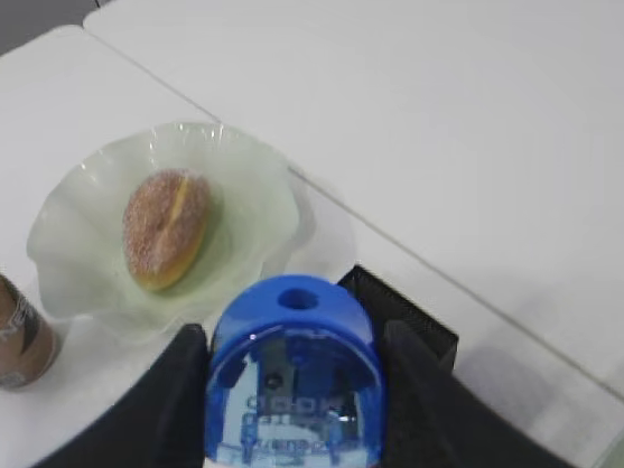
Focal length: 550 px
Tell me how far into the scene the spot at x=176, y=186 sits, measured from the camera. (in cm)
About 44.7 cm
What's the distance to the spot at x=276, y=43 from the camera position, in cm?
About 67.7 cm
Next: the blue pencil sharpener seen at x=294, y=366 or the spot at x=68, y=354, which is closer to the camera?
The blue pencil sharpener seen at x=294, y=366
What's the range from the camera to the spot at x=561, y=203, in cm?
About 47.5 cm
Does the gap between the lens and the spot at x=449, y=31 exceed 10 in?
Yes
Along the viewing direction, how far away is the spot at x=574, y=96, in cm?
About 55.4 cm
